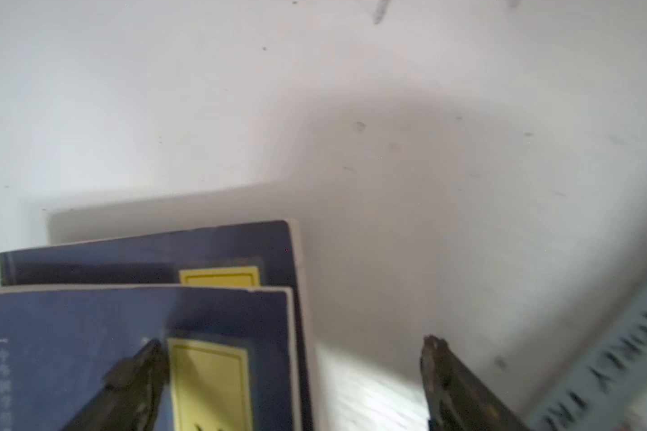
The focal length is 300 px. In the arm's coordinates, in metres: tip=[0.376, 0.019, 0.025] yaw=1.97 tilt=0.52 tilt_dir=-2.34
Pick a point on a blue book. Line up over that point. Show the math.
Blue book: pixel (68, 359)
Spot straight below the gripper: (289, 352)
Error right in the picture ≈ -0.078 m
Error up in the picture ≈ -0.007 m
Picture right, in the arm's axes = (cos(yaw), sin(yaw)) = (cos(1.97), sin(1.97)) = (-0.389, 0.921)
Picture up, in the arm's axes = (-sin(yaw), cos(yaw)) = (-0.921, -0.389)
Move = error right · picture right + error up · picture up = -0.078 · (-0.389, 0.921) + (-0.007) · (-0.921, -0.389) = (0.037, -0.069) m
Target = tip + move = (0.376, 0.019) + (0.037, -0.069) = (0.413, -0.050) m
Length of the move = √(0.037² + (-0.069)²) = 0.078 m
Lined up before the move (within 0.02 m)? 0.078 ≥ 0.02, so no
